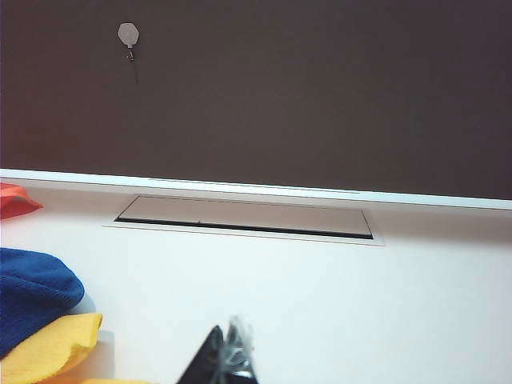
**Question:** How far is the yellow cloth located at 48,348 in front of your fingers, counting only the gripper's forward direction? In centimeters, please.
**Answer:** 10.3 cm.

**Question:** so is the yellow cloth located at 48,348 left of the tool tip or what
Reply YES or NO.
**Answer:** YES.

